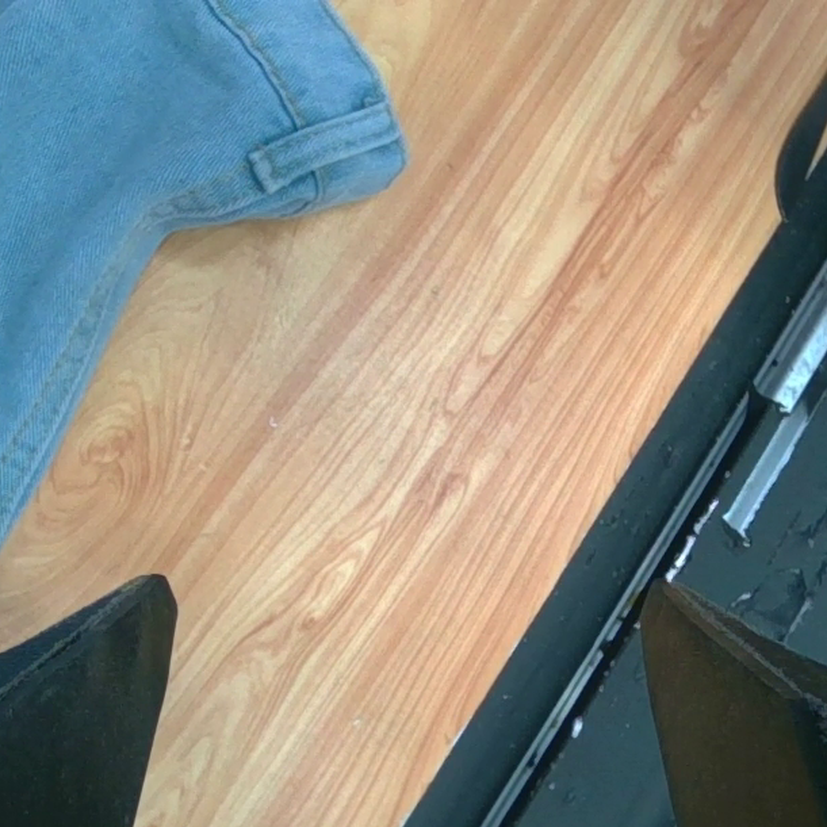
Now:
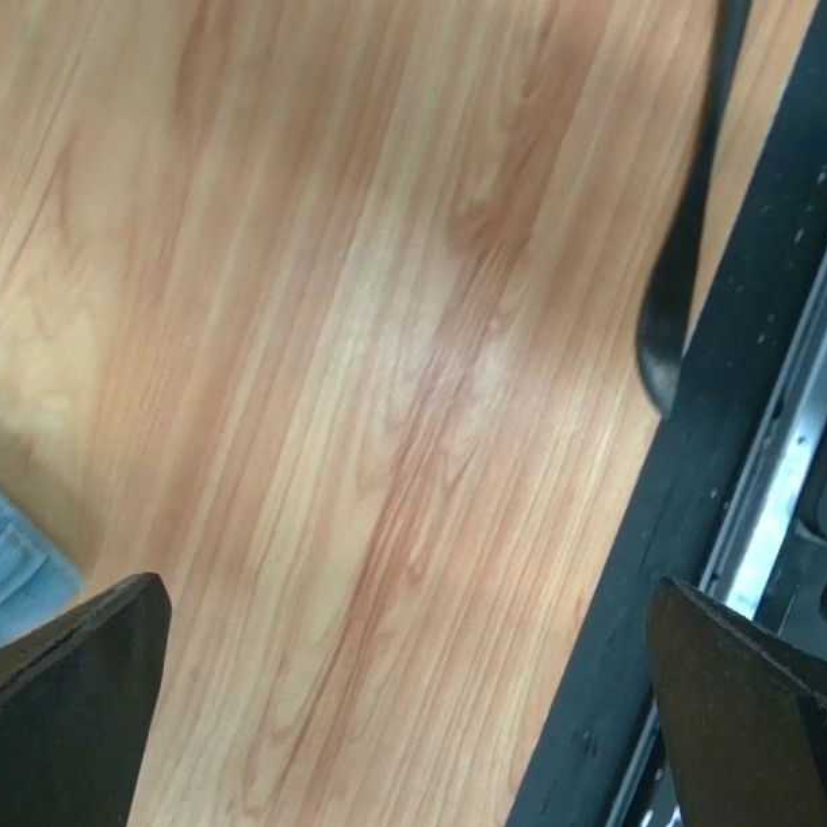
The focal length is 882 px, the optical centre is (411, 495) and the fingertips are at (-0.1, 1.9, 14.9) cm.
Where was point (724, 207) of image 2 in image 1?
out of view
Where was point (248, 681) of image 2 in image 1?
[473, 309]
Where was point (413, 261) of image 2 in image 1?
[653, 50]
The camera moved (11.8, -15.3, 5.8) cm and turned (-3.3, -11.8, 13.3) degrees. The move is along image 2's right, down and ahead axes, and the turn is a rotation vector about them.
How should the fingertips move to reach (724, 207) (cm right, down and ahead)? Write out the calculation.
Match in image 1: out of view, so can't triangulate
Estimated depth ≈ 26.3 cm
Right of the camera = (x − centre x) × depth / focal length = (724 − 411) × 26.3 / 882 = 9.3 cm
Down from the camera = (y − centre y) × depth / focal length = (207 − 495) × 26.3 / 882 = -8.6 cm
From the fingertips = (right, down, depth) − fingertips = (9.3, -8.6, 26.3) − (-0.1, 1.9, 14.9) = (9.4, -10.5, 11.4) cm
Between the fingers? no
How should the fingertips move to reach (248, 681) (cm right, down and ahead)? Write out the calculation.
Match in image 1: (473, 309)
Lens distortion: small
With the camera's turn undone = (473, 309) rotated by (3.3, 11.8, -13.3) degrees = (608, 217)
Parallax in y = 217 − 681 = -464 px
Pixels from centre = 217 − 495 = -278 px
Depth = (focal length × move down − pixels from centre × move ahead) / parallax = (882 × (-15.3) − (-278) × 5.8) / (-464) = (-13494.6 − (-1612.4)) / (-464) = -11882.2 / (-464) = 25.6 cm
Right of the camera = (x − centre x) × depth / focal length = (248 − 411) × 25.6 / 882 = -4.7 cm
Down from the camera = (y − centre y) × depth / focal length = (681 − 495) × 25.6 / 882 = 5.4 cm
From the fingertips = (right, down, depth) − fingertips = (-4.7, 5.4, 25.6) − (-0.1, 1.9, 14.9) = (-4.6, 3.5, 10.7) cm
Between the fingers? no
